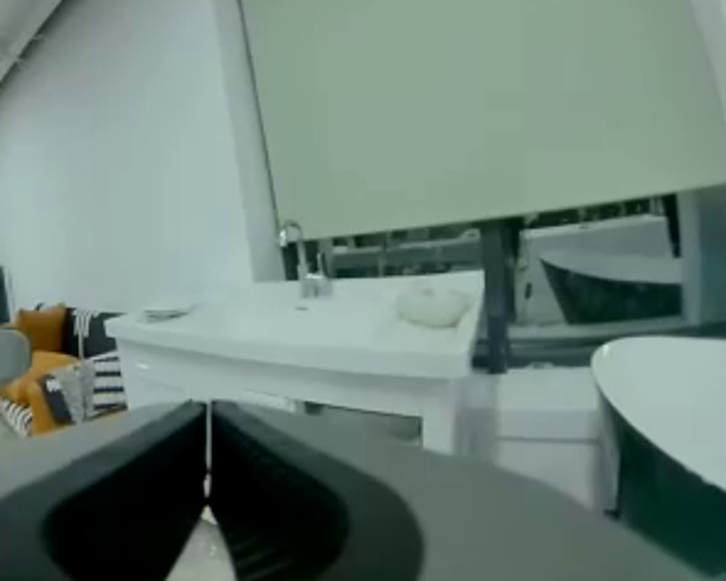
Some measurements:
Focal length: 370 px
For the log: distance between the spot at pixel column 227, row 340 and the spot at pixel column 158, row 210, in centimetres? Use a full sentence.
The vector from the spot at pixel column 227, row 340 to the spot at pixel column 158, row 210 has a length of 102 centimetres.
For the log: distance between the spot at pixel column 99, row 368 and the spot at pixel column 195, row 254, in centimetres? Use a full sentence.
The vector from the spot at pixel column 99, row 368 to the spot at pixel column 195, row 254 has a length of 62 centimetres.
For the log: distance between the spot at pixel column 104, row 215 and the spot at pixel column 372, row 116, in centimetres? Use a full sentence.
The vector from the spot at pixel column 104, row 215 to the spot at pixel column 372, row 116 has a length of 149 centimetres.
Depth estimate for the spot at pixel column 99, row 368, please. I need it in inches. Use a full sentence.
Measured from the camera, the spot at pixel column 99, row 368 is 48 inches away.
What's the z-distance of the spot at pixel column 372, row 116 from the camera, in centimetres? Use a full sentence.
Measured from the camera, the spot at pixel column 372, row 116 is 122 centimetres away.
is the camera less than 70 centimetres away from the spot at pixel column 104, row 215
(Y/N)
N
